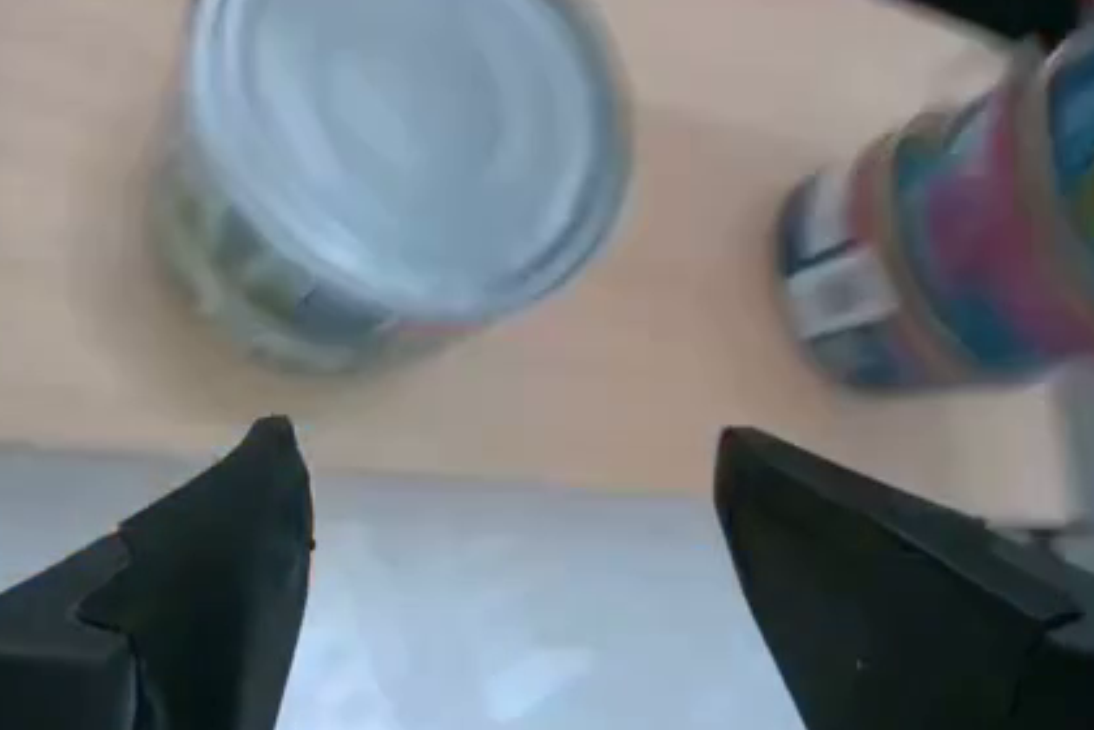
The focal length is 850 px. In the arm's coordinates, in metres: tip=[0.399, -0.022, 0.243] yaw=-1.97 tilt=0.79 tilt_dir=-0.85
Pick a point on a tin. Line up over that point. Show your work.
Tin: pixel (392, 194)
Going straight down, the gripper lands at: (324, 519)
Offset right in the picture ≈ -0.008 m (as if seen from straight overhead; perspective puts the point's pixel right of the landing spot)
Offset up in the picture ≈ 0.053 m
Picture right, in the arm's axes = (cos(yaw), sin(yaw)) = (cos(-1.97), sin(-1.97)) = (-0.389, -0.921)
Picture up, in the arm's axes = (-sin(yaw), cos(yaw)) = (0.921, -0.389)
Move = offset right · picture right + offset up · picture up = -0.008 · (-0.389, -0.921) + 0.053 · (0.921, -0.389) = (0.052, -0.013) m
Target = tip + move = (0.399, -0.022) + (0.052, -0.013) = (0.451, -0.035) m
Length of the move = √(0.052² + (-0.013)²) = 0.054 m
Lined up before the move (within 0.02 m)? 0.054 ≥ 0.02, so no
